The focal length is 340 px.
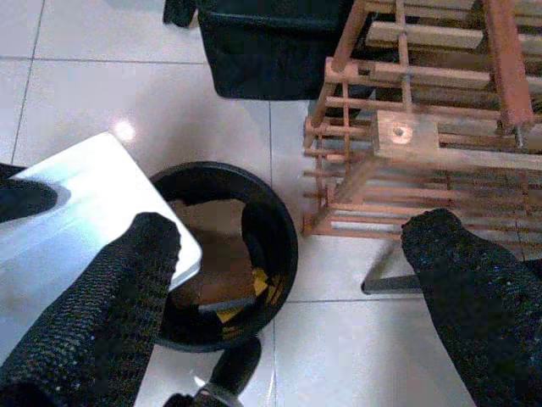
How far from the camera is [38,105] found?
2.341 feet

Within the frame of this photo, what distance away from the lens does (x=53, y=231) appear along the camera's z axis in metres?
0.21

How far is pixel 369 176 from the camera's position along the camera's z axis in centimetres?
34.5

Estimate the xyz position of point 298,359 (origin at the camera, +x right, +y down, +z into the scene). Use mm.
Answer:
(49, 285, 608)

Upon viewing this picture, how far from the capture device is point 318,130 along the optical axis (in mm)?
633

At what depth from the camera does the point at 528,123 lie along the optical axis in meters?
0.26

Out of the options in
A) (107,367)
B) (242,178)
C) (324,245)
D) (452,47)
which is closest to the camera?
(107,367)

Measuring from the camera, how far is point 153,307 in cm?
7.6

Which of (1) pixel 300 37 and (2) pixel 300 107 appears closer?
(1) pixel 300 37

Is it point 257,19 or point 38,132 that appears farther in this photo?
point 38,132

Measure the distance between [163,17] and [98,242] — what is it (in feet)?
2.31

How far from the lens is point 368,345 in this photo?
2.020ft

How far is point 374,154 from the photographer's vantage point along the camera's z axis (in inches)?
11.01

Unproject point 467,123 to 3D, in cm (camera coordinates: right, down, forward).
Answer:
(16.1, -6.2, 27.9)

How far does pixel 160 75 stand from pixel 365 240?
1.817 feet

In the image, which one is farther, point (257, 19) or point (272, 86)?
point (272, 86)

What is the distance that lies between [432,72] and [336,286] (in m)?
0.45

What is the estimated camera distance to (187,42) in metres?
0.77

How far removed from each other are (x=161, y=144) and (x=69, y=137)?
18.7 centimetres

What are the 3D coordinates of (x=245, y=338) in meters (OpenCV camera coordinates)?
(-0.030, 0.163, 0.402)

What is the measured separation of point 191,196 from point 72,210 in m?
0.31

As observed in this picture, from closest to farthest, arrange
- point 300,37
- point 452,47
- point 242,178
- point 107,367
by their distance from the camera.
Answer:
1. point 107,367
2. point 452,47
3. point 242,178
4. point 300,37

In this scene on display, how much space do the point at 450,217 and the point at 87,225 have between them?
0.703ft
